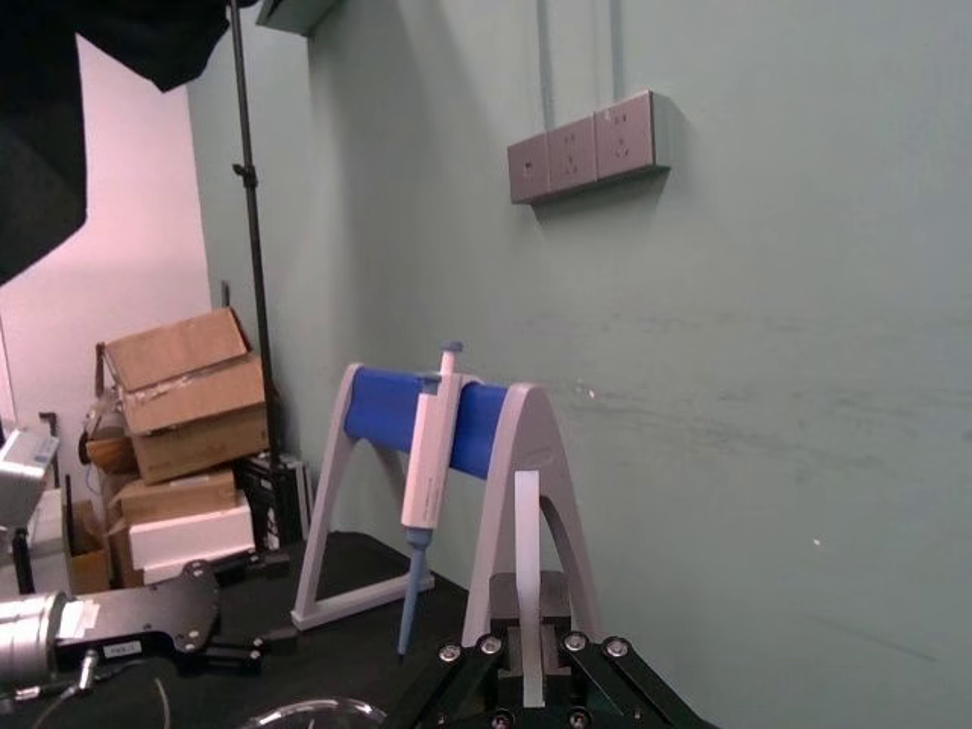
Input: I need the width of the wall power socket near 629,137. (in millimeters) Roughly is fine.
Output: Approximately 90mm.
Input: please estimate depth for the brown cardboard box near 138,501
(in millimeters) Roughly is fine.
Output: Approximately 1576mm.
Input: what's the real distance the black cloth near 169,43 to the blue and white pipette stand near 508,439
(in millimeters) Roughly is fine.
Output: Approximately 1065mm.
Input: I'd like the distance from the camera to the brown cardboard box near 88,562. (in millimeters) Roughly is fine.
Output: Approximately 1916mm.
